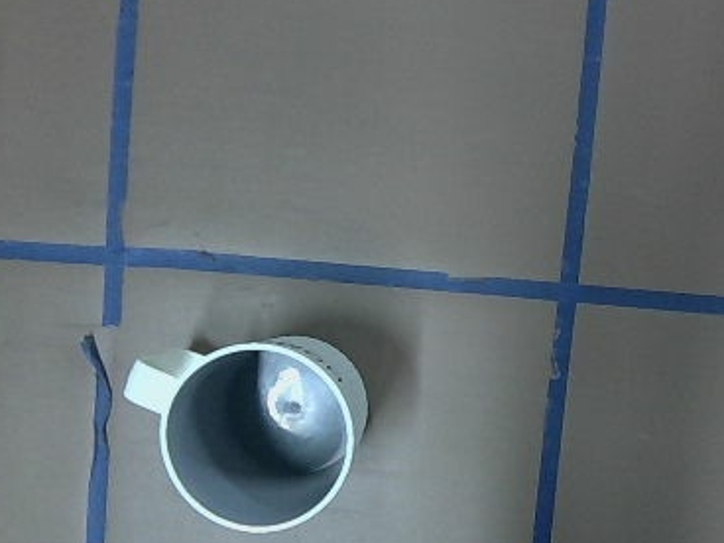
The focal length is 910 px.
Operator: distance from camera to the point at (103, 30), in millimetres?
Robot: 500
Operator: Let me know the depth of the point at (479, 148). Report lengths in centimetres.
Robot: 48.1
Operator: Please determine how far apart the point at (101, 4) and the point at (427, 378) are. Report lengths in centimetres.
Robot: 25.7
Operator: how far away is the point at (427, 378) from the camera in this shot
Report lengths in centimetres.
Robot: 48.3
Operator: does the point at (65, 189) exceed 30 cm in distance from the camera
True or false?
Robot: True
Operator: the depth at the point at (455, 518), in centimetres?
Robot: 48.1
